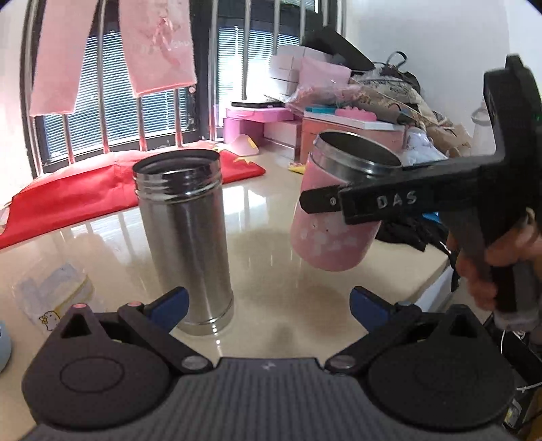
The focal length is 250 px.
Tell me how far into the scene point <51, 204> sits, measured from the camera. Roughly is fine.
16 inches.

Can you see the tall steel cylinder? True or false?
True.

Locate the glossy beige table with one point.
<281, 305>

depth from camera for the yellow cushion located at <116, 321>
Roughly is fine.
I can't answer that: there isn't a yellow cushion in the photo.

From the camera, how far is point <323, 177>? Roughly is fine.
7 inches.

